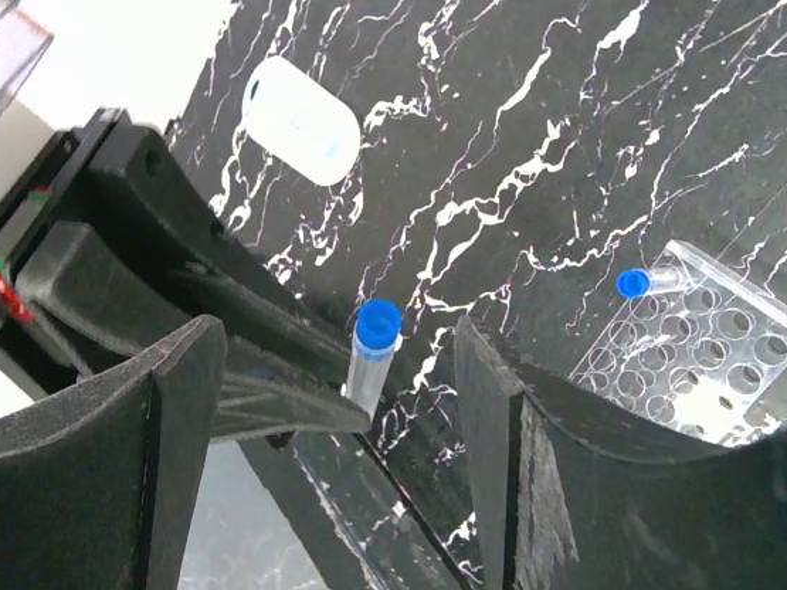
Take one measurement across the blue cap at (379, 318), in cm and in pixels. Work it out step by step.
Real span: about 1.4 cm
Edge pixels: (371, 349), (385, 301)
Apparent span = sqrt((385 - 371)^2 + (349 - 301)^2) = 50 px
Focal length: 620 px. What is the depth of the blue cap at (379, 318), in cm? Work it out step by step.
Depth = focal length * real span / apparent span = 620 * 1.4 / 50 = 17.4 cm
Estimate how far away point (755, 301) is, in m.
0.32
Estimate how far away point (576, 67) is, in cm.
38.2
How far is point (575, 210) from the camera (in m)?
0.38
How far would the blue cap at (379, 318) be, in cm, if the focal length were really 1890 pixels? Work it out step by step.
Depth = focal length * real span / apparent span = 1890 * 1.4 / 50 = 52.9 cm
